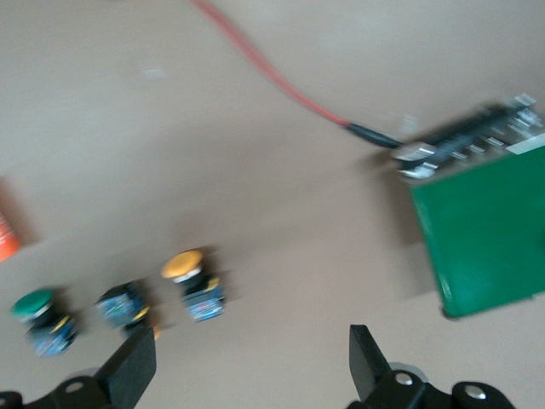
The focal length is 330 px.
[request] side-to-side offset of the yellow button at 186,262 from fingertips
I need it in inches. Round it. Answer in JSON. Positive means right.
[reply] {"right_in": -3}
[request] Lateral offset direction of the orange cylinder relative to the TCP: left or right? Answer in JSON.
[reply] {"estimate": "left"}
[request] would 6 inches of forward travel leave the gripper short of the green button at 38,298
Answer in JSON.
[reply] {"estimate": true}
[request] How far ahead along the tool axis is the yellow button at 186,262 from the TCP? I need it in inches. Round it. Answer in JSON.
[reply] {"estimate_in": 8}
